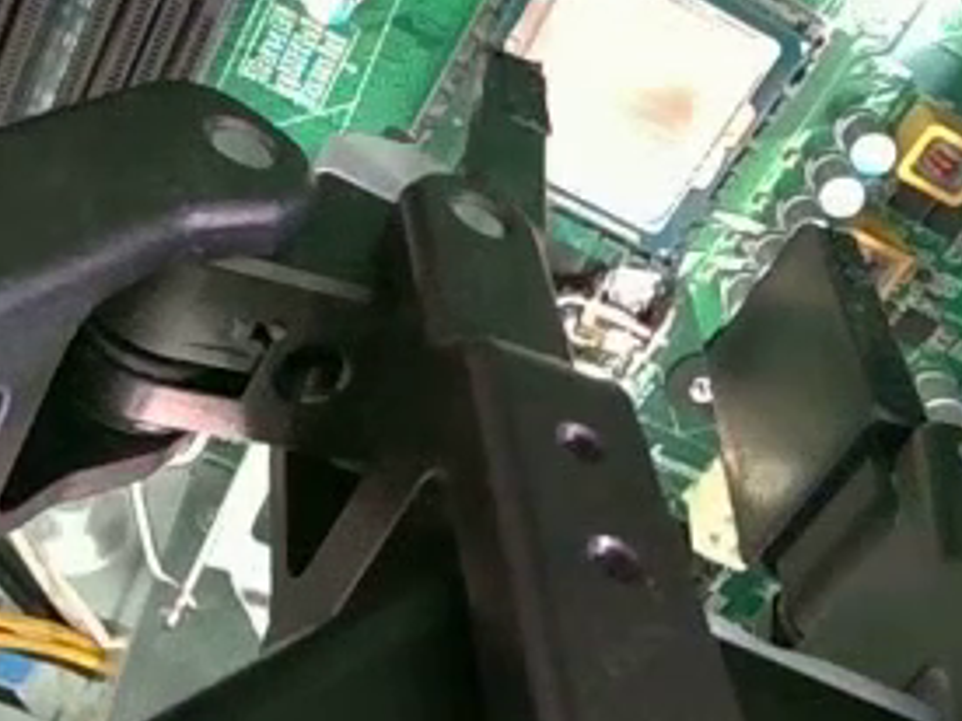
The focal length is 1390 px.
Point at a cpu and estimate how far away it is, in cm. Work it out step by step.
Location: (648, 96)
Edge pixels: (518, 22), (729, 153)
Span in pixels = √((729 - 518)² + (153 - 22)²) = 248 px
Actual span ≈ 3.4 cm
Distance = focal length × actual span / span in pixels = 1390 × 3.4 / 248 = 19.1 cm
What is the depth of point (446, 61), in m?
0.189
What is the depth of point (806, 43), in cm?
18.4
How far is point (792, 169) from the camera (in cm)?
19.7
